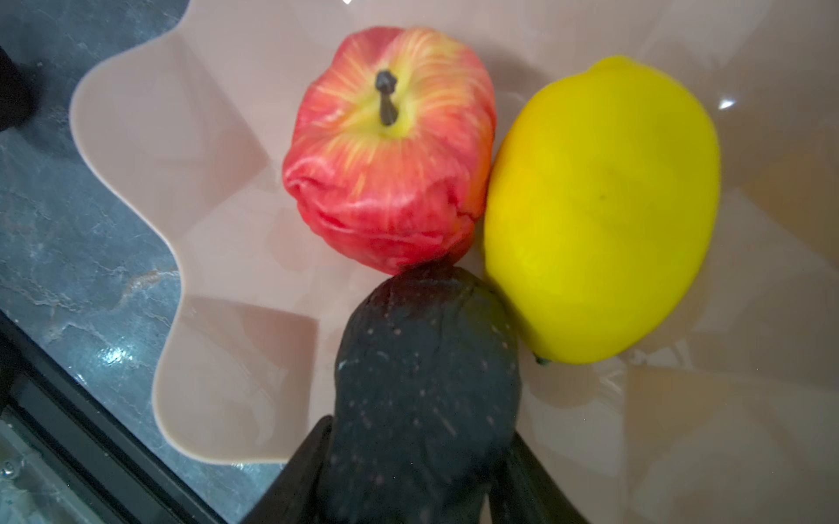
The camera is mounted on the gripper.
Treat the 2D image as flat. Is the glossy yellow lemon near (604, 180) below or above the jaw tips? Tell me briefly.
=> The glossy yellow lemon near (604, 180) appears above the jaw tips in the 2D image.
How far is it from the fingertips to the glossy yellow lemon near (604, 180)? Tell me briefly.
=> approx 87 millimeters
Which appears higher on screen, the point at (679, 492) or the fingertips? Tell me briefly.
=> The fingertips are higher in the 2D image.
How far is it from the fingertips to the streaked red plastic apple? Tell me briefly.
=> approx 75 millimeters
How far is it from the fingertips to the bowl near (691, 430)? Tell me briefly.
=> approx 90 millimeters
